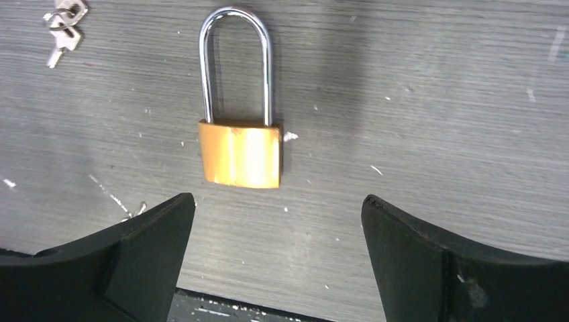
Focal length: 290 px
[INFO] lens-to-point (171, 106) distance (mm): 207
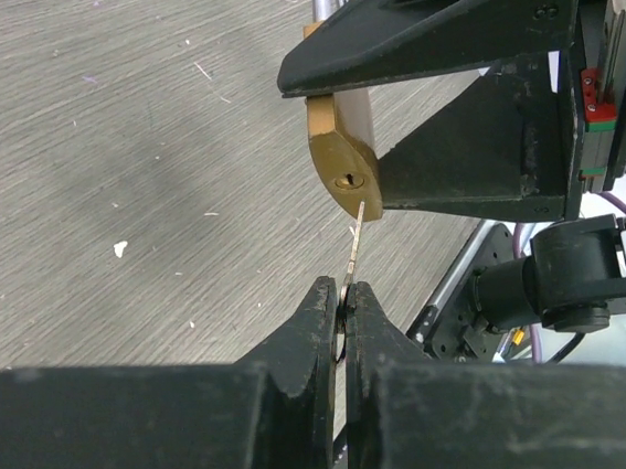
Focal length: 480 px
[INFO] lens-to-point (163, 191) distance (mm): 319
